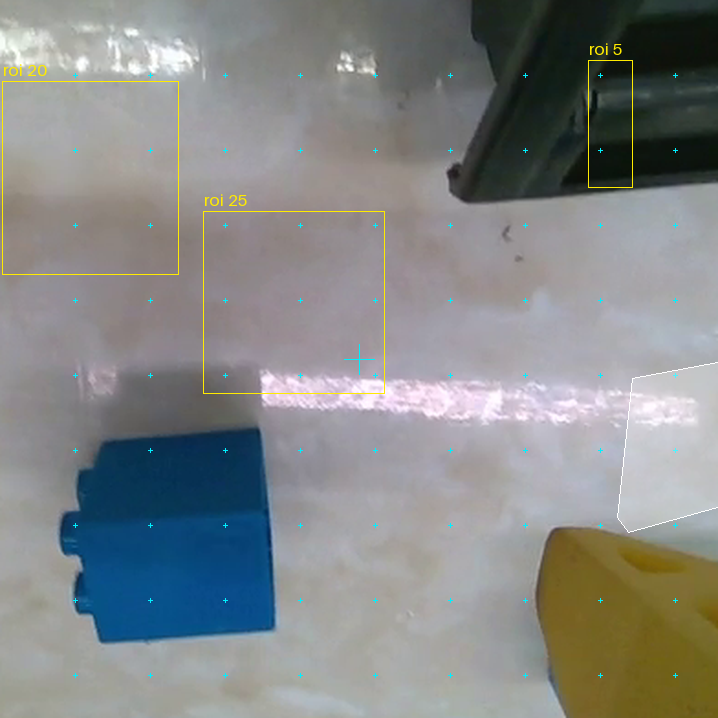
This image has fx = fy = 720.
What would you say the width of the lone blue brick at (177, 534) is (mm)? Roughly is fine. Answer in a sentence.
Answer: The real width of the lone blue brick at (177, 534) is roughly 43 millimetres.
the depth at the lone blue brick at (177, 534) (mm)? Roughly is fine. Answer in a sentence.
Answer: From the viewpoint of this photo, the lone blue brick at (177, 534) is 144 millimetres away.
